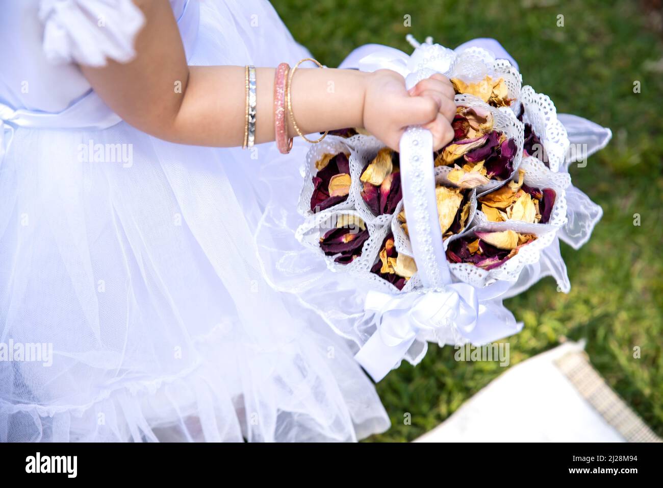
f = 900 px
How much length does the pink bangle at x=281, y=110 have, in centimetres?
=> Roughly 5.3 cm.
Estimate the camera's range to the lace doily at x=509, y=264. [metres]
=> Roughly 0.521 m.
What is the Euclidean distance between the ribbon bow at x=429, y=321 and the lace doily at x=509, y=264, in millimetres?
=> Roughly 57 mm.
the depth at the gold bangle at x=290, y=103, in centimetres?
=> Roughly 53.2 cm.
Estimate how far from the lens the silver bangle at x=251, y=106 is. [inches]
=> Roughly 20.9 in.
